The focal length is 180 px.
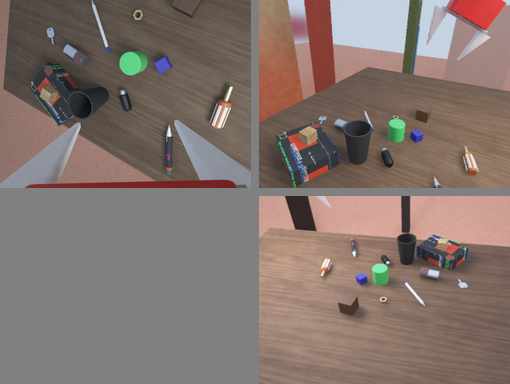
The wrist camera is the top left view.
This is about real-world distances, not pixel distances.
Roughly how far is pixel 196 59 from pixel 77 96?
277 mm

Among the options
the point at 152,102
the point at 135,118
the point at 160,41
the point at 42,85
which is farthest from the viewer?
the point at 42,85

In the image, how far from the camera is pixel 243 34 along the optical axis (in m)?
0.33

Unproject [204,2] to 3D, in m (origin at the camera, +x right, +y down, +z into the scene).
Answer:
(0.151, -0.175, 0.340)

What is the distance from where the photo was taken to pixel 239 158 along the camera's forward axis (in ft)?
1.26

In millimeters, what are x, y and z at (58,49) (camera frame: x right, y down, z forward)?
(-189, -125, 497)

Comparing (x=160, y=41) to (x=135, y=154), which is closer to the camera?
(x=160, y=41)

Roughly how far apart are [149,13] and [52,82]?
0.30 meters

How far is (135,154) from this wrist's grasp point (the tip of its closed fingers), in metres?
0.36

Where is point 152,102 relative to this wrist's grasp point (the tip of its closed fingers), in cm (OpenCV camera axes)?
(6.3, -0.5, 27.6)

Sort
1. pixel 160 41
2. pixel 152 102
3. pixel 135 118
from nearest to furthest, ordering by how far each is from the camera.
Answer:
pixel 160 41
pixel 152 102
pixel 135 118

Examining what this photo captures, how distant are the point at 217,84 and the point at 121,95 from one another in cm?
21.1

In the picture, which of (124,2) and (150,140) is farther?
(150,140)

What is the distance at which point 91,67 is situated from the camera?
46.9 cm

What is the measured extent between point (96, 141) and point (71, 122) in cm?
9.5

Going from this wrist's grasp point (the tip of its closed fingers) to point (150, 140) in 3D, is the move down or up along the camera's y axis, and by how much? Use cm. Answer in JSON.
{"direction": "down", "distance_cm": 9.4}

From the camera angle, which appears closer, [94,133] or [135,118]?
[135,118]

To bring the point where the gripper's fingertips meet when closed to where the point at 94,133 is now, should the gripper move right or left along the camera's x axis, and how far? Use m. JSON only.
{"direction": "left", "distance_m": 0.092}

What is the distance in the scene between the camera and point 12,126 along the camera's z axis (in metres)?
1.67

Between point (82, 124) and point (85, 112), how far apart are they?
11.8 cm

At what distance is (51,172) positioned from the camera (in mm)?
96

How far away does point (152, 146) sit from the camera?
456 millimetres

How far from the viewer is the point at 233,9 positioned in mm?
325

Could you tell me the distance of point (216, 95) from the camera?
0.37 meters

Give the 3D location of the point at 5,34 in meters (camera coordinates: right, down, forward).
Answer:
(-0.960, -0.479, 1.420)

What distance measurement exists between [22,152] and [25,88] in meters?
1.43

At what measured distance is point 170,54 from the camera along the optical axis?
386mm
